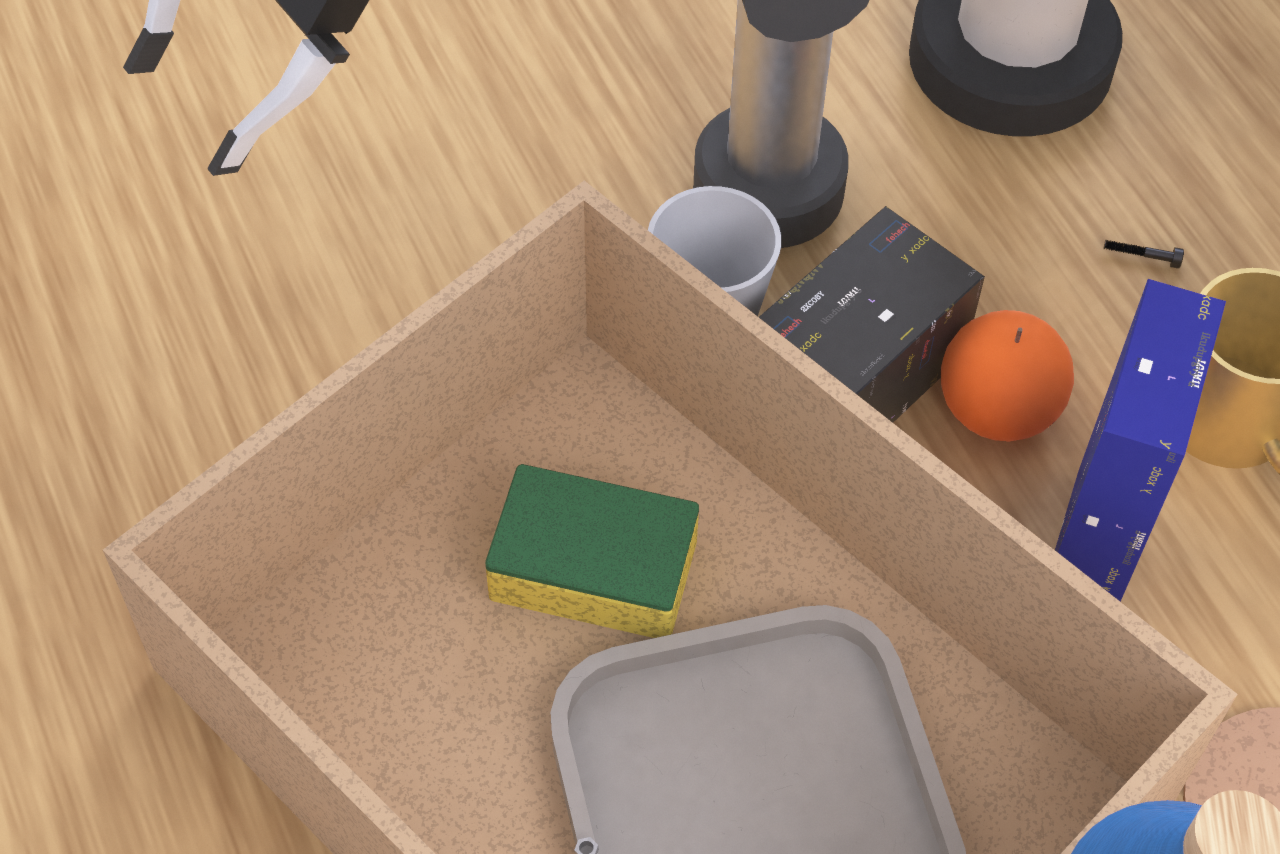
Depth check: which is nearer the camera, pixel column 253, row 5 or the sponge near column 592, row 551?
(1) the sponge near column 592, row 551
(2) pixel column 253, row 5
1
When you look at this photo, can you tell me which of the two, the bolt near column 1148, row 252 or the box near column 1140, row 434, is positioned farther away from the camera that took it?
(1) the bolt
(2) the box
1
How far into the scene is pixel column 374, row 408, counting from the camera?
(1) 39 inches
(2) 59 inches
1
